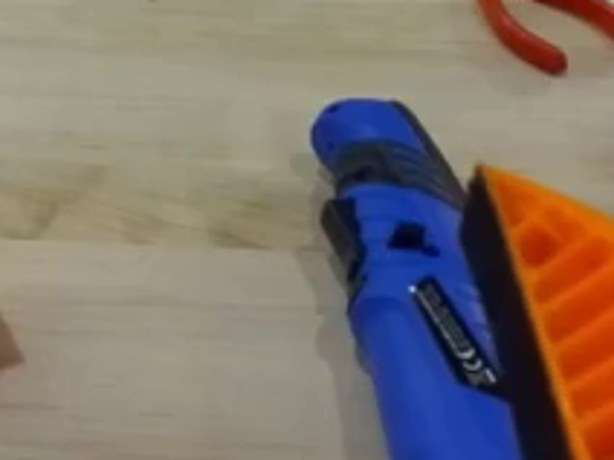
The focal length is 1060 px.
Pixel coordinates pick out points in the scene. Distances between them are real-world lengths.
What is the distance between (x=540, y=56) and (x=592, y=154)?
6.5cm

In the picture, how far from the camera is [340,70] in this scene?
1.629ft

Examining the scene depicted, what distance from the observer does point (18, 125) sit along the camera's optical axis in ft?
1.481

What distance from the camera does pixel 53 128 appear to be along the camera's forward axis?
1.480ft

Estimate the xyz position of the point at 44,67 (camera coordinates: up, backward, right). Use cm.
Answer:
(7.6, -48.3, -12.3)

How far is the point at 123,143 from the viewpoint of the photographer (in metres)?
0.447

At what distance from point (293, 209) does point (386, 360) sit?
0.110 m

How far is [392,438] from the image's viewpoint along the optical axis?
1.045ft

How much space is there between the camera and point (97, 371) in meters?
0.359

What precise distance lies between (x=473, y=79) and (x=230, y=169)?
0.131 meters

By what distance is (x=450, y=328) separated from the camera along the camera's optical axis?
327 millimetres

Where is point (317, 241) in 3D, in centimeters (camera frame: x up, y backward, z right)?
(-0.4, -41.3, 0.3)

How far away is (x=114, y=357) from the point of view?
364mm

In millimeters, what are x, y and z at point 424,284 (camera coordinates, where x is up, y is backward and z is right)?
(-17, -341, 36)

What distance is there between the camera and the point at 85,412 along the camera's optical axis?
1.140ft
